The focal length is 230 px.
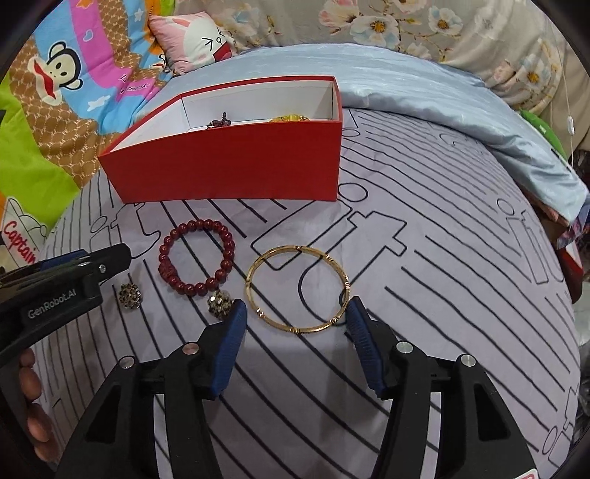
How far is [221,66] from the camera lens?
562 millimetres

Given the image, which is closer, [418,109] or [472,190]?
[472,190]

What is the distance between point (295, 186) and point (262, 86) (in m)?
0.192

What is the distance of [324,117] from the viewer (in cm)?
27.6

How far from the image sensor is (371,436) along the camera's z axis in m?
0.080

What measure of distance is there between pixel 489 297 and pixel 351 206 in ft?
0.415

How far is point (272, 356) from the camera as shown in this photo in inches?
4.36

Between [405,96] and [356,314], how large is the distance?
0.347 metres

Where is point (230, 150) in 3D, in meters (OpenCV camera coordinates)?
(-0.045, -0.067, 0.143)

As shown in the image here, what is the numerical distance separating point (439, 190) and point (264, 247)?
0.541ft

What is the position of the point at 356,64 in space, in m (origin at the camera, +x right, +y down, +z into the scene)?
(0.167, -0.513, 0.470)

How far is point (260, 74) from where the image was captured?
1.240 feet

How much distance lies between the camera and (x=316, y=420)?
0.088 meters

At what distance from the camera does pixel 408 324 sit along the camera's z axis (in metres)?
0.114

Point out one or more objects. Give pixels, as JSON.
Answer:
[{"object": "thin gold metal bangle", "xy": [298, 289]}, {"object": "dark red bead bracelet", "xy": [196, 258]}]

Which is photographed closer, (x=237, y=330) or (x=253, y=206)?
(x=237, y=330)

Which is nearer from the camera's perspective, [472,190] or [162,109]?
[472,190]

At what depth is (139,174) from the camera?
0.533ft
